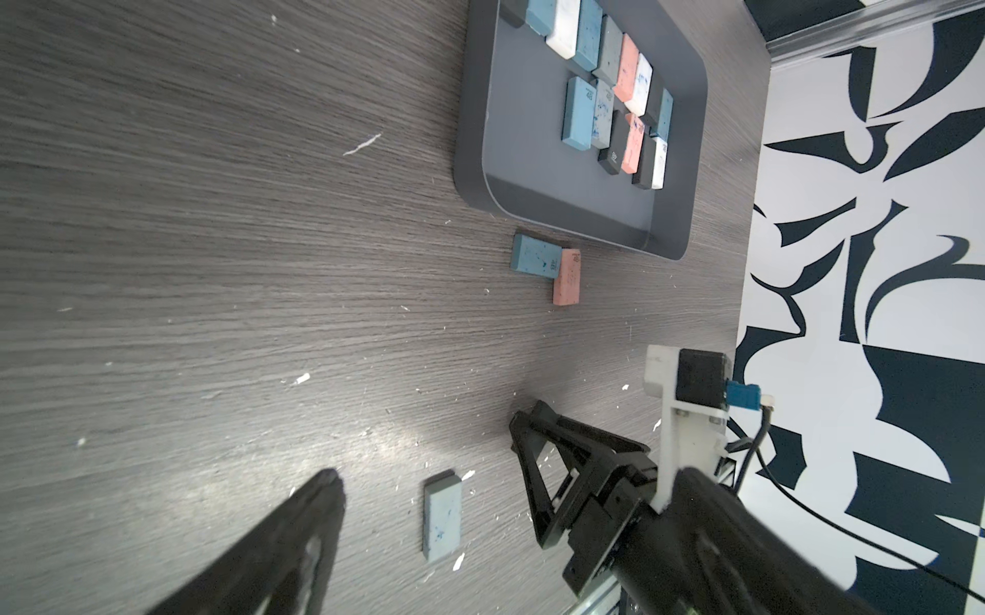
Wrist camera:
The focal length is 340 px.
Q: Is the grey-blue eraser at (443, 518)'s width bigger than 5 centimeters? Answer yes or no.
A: No.
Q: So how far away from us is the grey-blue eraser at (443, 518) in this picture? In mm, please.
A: It's 227 millimeters away.
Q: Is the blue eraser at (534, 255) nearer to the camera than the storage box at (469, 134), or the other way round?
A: The storage box, I think.
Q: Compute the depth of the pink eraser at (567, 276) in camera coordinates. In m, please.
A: The depth is 0.284 meters.
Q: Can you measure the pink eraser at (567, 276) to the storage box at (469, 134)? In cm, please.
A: Around 13.6 centimeters.
